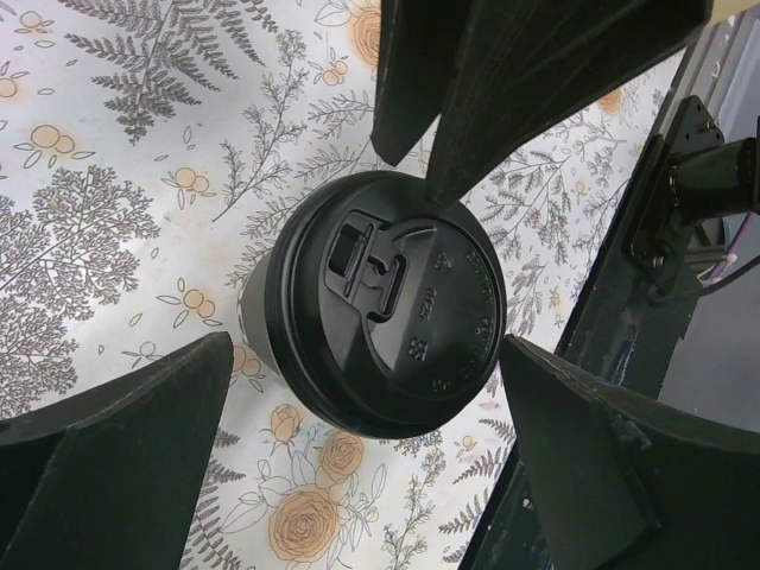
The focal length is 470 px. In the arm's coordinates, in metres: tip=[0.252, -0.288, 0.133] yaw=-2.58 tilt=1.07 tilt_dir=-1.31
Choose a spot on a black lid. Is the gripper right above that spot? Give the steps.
Black lid: pixel (384, 296)
Where the gripper would land: (366, 345)
Error right in the picture: about 0.002 m
Error up in the picture: about 0.016 m
Picture right, in the arm's axes = (cos(yaw), sin(yaw)) = (cos(-2.58), sin(-2.58)) = (-0.846, -0.533)
Picture up, in the arm's axes = (-sin(yaw), cos(yaw)) = (0.533, -0.846)
Move = error right * picture right + error up * picture up = 0.002 * (-0.846, -0.533) + 0.016 * (0.533, -0.846) = (0.007, -0.015) m
Target = tip + move = (0.252, -0.288) + (0.007, -0.015) = (0.259, -0.303) m
Distance to move = sqrt(0.007^2 + (-0.015)^2) = 0.017 m
Lined up (within 0.02 m)? 0.017 < 0.02, so yes
